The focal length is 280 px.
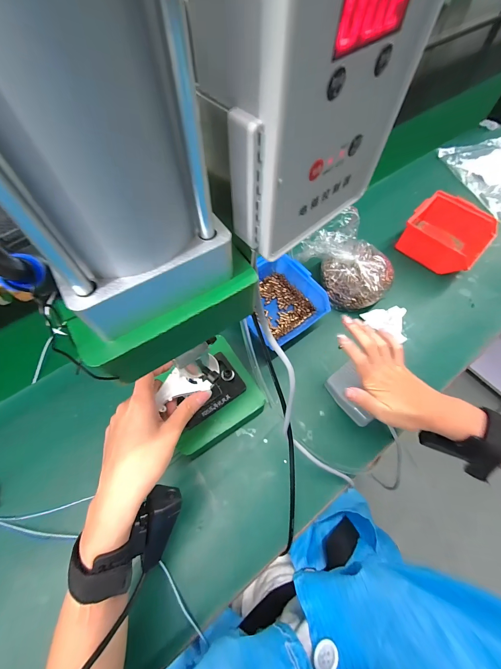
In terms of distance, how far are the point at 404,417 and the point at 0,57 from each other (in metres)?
0.375

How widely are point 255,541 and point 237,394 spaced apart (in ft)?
0.602

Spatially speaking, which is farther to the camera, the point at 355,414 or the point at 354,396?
the point at 355,414

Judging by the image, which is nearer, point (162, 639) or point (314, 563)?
point (162, 639)

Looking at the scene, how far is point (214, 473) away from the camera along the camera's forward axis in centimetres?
37.4

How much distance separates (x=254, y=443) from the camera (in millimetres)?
387

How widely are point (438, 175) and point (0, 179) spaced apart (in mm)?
830

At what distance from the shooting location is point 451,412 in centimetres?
30.7

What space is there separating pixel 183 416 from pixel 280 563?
25.8 cm

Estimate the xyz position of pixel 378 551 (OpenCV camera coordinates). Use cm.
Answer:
(17.9, 30.4, 38.9)

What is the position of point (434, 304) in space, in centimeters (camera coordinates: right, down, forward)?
(32.8, -5.4, 49.4)

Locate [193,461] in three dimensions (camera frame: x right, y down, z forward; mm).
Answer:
(-76, 170, 372)

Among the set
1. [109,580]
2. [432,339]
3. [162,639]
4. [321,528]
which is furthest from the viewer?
[432,339]

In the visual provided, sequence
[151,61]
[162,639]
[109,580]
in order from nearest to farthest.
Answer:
[151,61], [109,580], [162,639]

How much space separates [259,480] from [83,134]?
15.62 inches

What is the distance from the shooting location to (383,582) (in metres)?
0.212

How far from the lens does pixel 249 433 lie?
39.0 cm

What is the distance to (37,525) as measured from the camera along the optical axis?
0.372m

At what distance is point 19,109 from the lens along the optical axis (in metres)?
0.062

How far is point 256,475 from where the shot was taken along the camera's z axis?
0.377m

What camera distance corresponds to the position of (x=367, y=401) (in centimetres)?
32.0

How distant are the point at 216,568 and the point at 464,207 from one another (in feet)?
2.326
